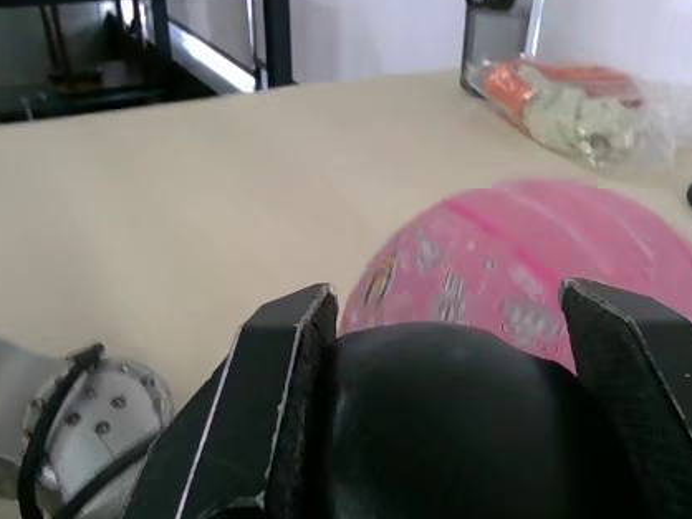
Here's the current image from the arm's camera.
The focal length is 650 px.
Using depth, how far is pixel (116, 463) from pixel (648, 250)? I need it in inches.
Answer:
~8.1 in
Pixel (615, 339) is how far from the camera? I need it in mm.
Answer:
Estimated at 75 mm.
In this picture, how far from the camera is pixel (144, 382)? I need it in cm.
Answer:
Roughly 27.9 cm.
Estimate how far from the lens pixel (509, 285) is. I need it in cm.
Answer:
Close to 22.3 cm.
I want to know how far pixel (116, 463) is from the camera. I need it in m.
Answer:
Around 0.233 m.
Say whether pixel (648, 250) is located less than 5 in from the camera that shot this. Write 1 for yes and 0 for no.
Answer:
0
